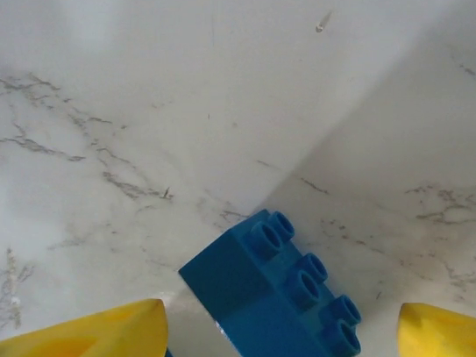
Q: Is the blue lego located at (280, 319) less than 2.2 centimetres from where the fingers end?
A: yes
